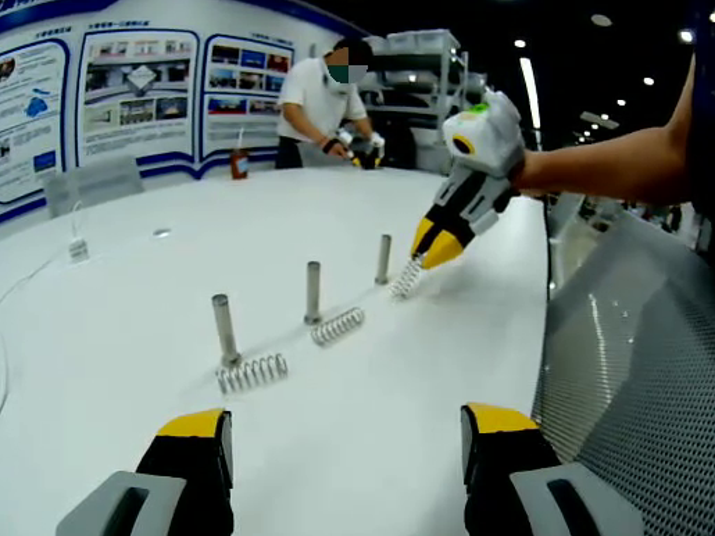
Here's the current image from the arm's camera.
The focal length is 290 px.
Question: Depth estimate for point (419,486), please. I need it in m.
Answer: The depth is 0.130 m.

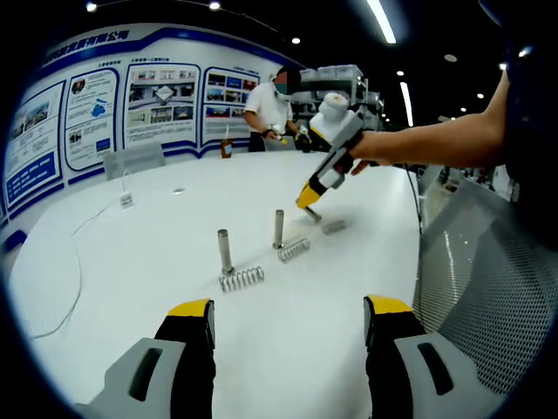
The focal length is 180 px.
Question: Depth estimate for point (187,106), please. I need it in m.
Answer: The depth is 1.698 m.

